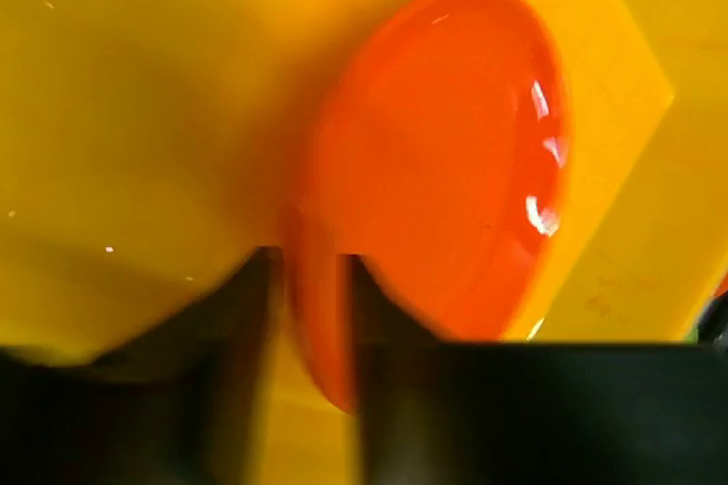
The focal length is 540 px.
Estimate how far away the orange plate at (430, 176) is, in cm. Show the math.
Physical span ≈ 15.0 cm
Opposite edges: (327, 394), (523, 2)
Apparent span = sqrt((523 - 327)^2 + (394 - 2)^2) = 438 px
Distance = focal length * physical span / apparent span = 540 * 15.0 / 438 = 18.5 cm
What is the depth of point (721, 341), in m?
0.450
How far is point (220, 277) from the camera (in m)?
0.121
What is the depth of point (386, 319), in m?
0.109
